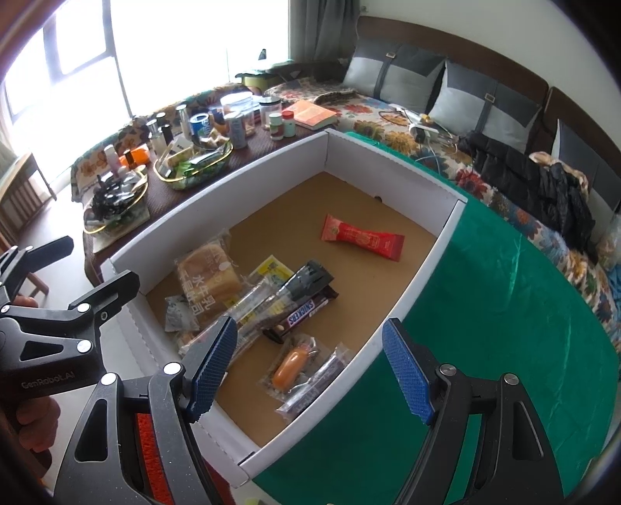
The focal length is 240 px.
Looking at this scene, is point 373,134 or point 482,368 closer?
point 482,368

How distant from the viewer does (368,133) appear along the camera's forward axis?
2.893 feet

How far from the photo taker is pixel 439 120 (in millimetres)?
934

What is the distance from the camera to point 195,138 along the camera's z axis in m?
0.633

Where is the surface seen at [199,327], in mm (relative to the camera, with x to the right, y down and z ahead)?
(-147, 95, 288)

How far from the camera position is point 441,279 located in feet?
1.168

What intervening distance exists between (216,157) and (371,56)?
114.5 cm

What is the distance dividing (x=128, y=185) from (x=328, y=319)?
656 millimetres

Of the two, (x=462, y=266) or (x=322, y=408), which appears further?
(x=462, y=266)

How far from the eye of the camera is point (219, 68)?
1.952 m

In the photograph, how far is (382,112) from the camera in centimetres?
96.7

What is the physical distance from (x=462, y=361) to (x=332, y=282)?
0.234 meters

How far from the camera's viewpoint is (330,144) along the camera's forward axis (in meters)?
0.460

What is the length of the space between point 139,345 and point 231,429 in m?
0.134

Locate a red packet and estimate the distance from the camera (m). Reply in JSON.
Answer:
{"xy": [363, 237], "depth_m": 0.371}

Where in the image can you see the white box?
(388, 303)

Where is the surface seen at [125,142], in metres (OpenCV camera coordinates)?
(-0.819, -0.513, 0.748)

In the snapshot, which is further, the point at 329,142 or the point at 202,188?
the point at 202,188

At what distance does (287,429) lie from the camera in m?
0.155
